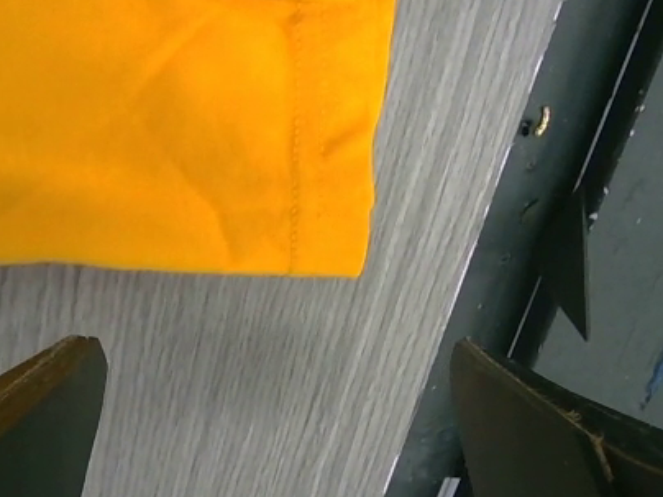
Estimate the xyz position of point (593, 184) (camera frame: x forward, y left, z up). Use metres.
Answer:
(0.228, -0.090, 0.022)

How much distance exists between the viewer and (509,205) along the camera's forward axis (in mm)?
236

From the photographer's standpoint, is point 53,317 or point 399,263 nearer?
point 53,317

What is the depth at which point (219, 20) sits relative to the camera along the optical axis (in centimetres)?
15.8

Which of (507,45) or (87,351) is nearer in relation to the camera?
(87,351)

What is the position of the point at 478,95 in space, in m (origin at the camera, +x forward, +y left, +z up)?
(0.196, -0.043, 0.045)

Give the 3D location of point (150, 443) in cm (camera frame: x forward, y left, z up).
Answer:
(19.5, 5.7, -6.1)

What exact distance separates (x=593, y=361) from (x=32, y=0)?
21.9 cm

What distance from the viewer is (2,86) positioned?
14.7 centimetres

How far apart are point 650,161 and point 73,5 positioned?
7.43 inches

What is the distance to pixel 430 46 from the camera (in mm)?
185

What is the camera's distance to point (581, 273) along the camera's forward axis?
223mm

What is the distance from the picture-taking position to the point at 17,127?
0.15 metres

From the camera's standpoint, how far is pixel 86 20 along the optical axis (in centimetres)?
14.9

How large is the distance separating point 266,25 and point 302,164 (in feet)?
0.12

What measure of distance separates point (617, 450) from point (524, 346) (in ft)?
0.55

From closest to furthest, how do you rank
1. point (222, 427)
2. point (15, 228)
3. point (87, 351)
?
point (87, 351)
point (15, 228)
point (222, 427)

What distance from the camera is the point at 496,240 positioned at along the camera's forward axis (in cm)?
23.9

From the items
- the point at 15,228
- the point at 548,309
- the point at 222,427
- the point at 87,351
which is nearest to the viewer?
the point at 87,351

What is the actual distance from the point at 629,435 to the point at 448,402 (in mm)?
170

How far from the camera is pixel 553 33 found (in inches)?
8.62

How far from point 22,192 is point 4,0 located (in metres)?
0.04

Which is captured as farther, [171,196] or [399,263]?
[399,263]
